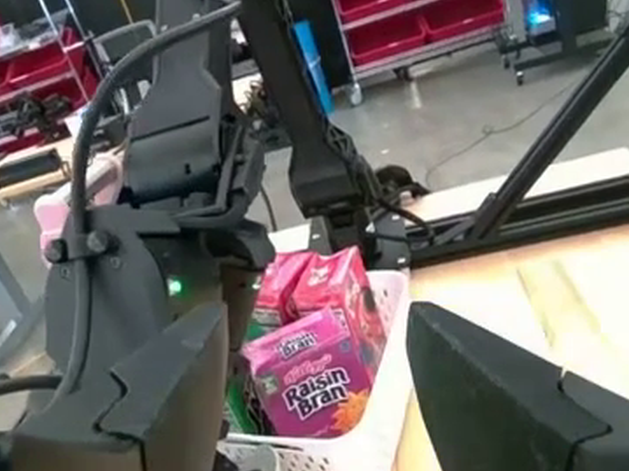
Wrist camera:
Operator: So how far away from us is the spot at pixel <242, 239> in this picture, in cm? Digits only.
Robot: 31.8
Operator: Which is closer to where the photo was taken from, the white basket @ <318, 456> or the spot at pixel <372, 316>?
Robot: white basket @ <318, 456>
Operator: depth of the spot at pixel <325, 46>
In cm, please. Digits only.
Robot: 452.5
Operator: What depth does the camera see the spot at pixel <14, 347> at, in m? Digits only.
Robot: 2.712
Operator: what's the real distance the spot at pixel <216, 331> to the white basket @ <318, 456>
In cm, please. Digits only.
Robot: 31.5
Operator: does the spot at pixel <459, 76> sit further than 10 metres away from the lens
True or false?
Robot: false
